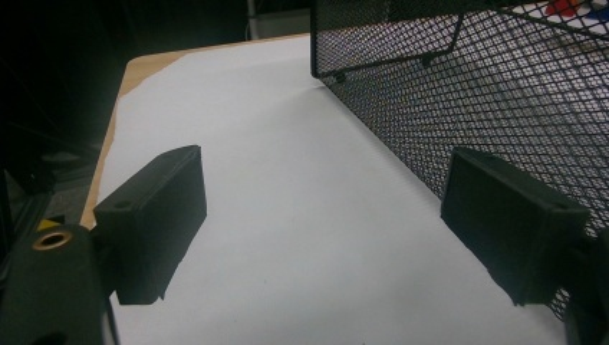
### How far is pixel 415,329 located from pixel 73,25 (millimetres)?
1363

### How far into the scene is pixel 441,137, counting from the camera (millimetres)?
241

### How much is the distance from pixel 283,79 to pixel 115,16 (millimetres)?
1143

